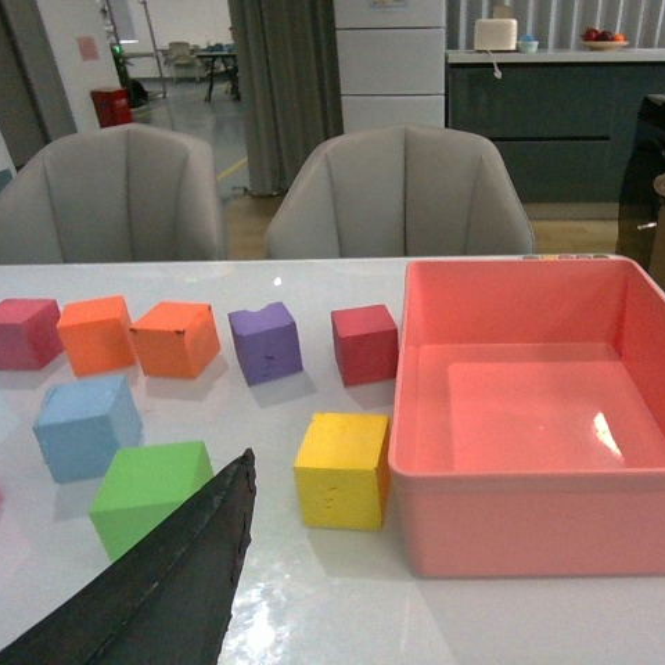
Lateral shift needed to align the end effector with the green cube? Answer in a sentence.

It's 19.1 cm left.

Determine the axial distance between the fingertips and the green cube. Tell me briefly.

19.8 cm or so.

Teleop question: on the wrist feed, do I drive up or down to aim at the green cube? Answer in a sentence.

The answer is down.

